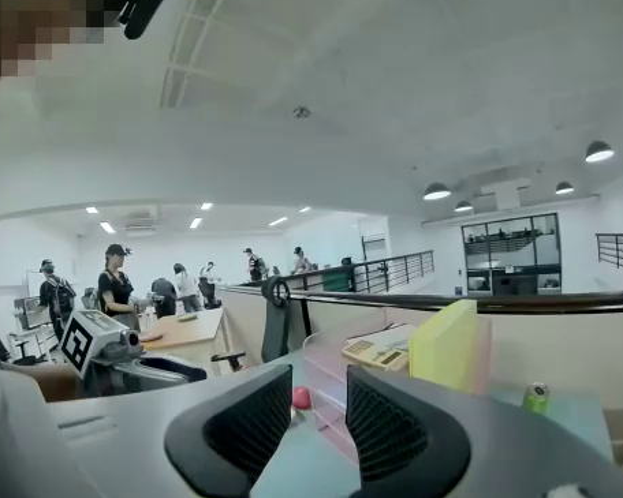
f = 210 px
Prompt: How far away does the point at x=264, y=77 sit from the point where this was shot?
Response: 2.17 m

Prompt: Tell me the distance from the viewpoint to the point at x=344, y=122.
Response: 3.10 m

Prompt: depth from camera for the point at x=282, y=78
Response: 2.23 m

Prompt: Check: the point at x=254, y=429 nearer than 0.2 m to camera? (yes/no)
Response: yes

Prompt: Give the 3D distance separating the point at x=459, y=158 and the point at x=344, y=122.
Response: 3.06 m

